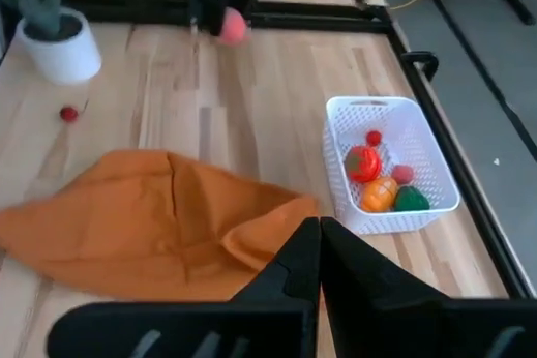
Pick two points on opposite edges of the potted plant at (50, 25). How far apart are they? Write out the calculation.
Actual size ≈ 9.2 cm
Opposite edges: (24, 44), (74, 10)
Size in the image = √((74 - 24)² + (44 - 10)²) = 60 px
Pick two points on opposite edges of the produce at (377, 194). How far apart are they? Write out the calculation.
Actual size ≈ 4.6 cm
Opposite edges: (362, 194), (395, 194)
Size in the image = 395 - 362 = 33 px
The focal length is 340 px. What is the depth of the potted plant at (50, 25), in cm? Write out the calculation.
Depth = focal length × actual size / size in the image = 340 × 9.2 / 60 = 52.1 cm
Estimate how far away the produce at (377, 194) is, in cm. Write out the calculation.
Depth = focal length × actual size / size in the image = 340 × 4.6 / 33 = 47.4 cm
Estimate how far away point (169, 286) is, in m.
0.38
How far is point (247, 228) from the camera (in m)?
0.38
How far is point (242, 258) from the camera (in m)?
0.39
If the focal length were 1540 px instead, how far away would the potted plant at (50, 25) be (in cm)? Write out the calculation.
Depth = focal length × actual size / size in the image = 1540 × 9.2 / 60 = 236.1 cm
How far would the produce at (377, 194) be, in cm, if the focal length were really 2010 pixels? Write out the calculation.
Depth = focal length × actual size / size in the image = 2010 × 4.6 / 33 = 280.2 cm
